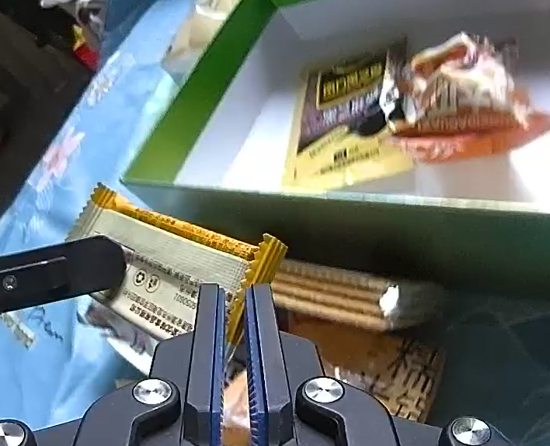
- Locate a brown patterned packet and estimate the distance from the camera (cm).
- (390, 368), 17.3 centimetres
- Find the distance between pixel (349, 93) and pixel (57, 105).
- 194.0 centimetres
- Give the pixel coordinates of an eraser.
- Not found
